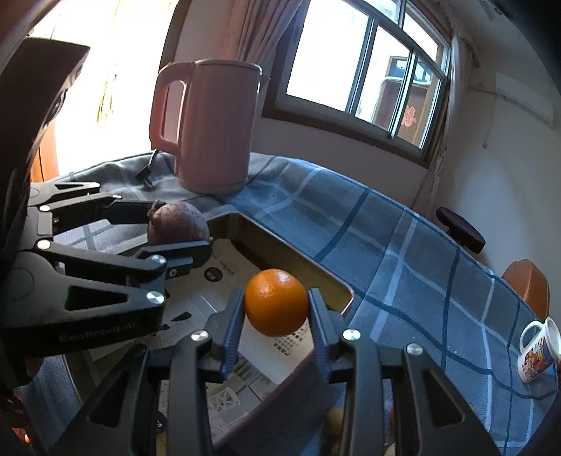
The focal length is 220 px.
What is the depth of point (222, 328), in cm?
8.3
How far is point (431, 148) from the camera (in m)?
1.624
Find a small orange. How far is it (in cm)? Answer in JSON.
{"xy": [275, 301], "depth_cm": 10.2}
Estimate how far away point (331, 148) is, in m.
1.249
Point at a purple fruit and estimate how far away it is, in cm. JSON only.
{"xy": [178, 222], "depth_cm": 12.9}
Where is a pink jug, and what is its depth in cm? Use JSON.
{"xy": [217, 114], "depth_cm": 28.0}
